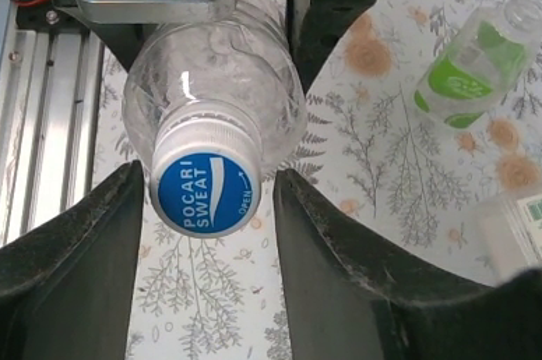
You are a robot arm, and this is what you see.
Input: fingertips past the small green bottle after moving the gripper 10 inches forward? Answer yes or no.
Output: yes
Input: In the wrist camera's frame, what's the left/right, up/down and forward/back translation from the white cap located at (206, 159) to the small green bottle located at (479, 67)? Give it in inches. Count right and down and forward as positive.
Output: (+7.9, -1.7, +10.7)
